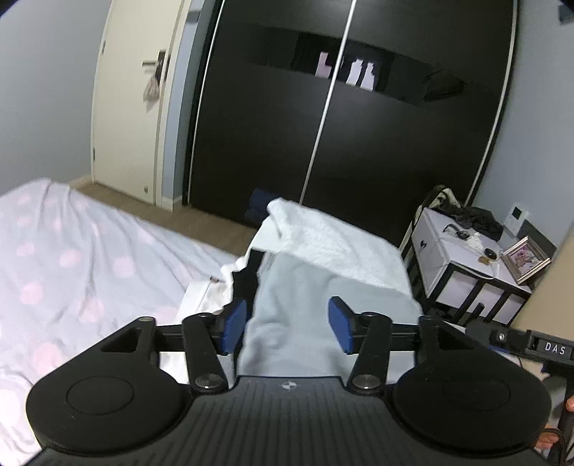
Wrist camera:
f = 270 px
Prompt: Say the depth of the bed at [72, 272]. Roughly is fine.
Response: 18 inches

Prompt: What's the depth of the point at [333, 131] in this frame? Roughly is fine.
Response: 53 inches

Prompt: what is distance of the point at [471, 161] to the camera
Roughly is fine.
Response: 46 inches

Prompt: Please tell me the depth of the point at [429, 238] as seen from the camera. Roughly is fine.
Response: 35 inches

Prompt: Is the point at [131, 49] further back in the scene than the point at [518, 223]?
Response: yes

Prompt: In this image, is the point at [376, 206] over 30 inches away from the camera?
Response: yes

